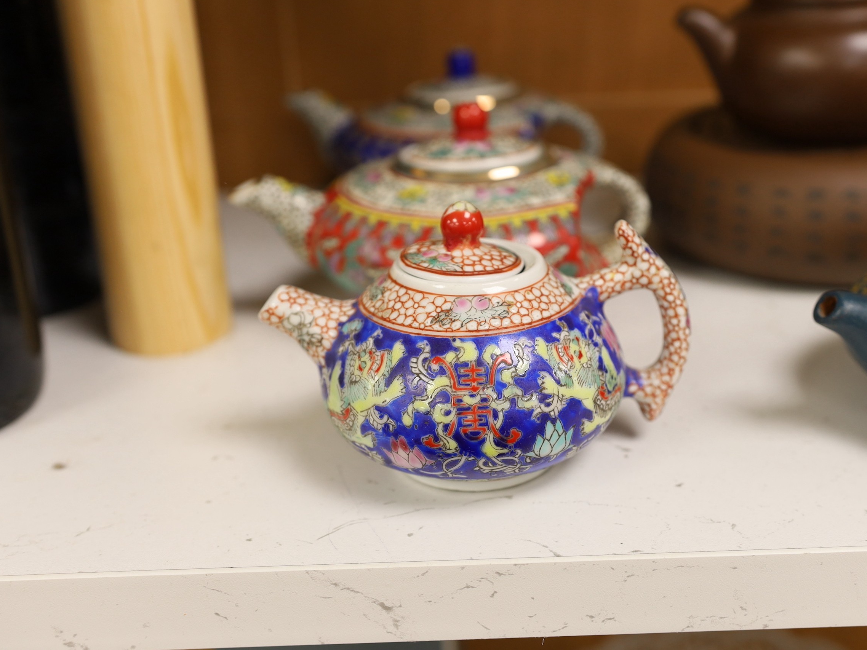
Give me the width of the coral pattern handle seen at (670, 312), please. No need to be exact. -> About 4 cm
how long is the blue teapot with metal lid seen at (436, 116) actually, not in the image
No need to be exact. -> About 15 cm
How far does the gilt metal lid rim seen at (477, 175) lie from the point of view of this shot? No need to be exact. -> About 60 cm
Please, the length of the coral pattern handle seen at (670, 312)? No need to be exact. -> About 7 cm
How far does the blue enamel body seen at (475, 393) extend at its longest? No need to be exact. -> About 10 cm
What is the maximum extent of the gilt metal lid rim seen at (477, 175)? No need to be exact. -> About 7 cm
